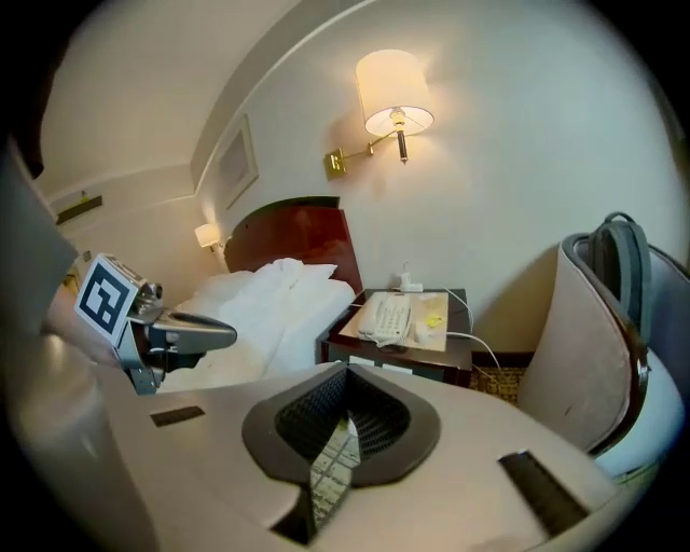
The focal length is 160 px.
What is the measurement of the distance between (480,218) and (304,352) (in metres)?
0.861

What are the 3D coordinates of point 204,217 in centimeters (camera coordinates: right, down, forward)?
(-219.3, -96.4, 197.0)

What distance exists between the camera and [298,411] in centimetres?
6.1

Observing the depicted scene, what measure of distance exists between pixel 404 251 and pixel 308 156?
29.27 inches

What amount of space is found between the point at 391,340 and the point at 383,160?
0.723 m

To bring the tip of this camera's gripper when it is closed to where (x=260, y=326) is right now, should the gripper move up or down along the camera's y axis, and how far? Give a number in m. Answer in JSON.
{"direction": "down", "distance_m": 0.103}

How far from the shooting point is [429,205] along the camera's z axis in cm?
60.1

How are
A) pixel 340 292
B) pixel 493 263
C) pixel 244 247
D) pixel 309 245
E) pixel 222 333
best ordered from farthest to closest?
1. pixel 244 247
2. pixel 309 245
3. pixel 340 292
4. pixel 493 263
5. pixel 222 333

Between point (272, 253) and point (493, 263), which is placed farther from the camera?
point (272, 253)

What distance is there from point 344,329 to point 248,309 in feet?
1.228

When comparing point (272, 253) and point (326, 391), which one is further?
point (272, 253)

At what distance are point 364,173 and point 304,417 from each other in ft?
2.762

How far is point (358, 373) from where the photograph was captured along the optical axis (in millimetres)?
90

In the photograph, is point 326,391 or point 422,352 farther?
point 422,352

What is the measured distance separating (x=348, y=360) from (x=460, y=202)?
2.395 feet

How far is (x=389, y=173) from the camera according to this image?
0.626 metres

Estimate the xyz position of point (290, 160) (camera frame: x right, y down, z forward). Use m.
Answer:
(-0.339, -0.736, 0.846)

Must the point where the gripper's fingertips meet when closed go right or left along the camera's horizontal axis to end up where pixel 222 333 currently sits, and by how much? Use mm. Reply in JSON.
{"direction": "left", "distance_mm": 137}

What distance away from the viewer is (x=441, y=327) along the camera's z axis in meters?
0.466

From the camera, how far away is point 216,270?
2333 mm

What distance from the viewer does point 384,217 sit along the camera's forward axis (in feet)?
2.370

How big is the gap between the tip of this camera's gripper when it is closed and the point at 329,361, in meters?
0.525

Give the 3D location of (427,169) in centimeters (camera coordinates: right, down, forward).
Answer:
(33.1, -44.4, 54.6)

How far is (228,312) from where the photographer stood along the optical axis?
54.5cm

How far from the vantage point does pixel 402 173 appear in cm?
60.1

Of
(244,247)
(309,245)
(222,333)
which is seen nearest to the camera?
(222,333)

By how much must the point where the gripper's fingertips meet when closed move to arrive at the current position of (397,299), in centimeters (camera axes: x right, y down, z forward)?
(20.4, 2.3, 49.4)
